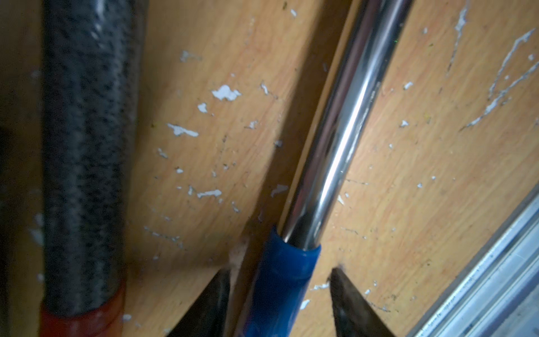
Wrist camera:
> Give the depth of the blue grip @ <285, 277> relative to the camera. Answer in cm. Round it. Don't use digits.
eight centimetres
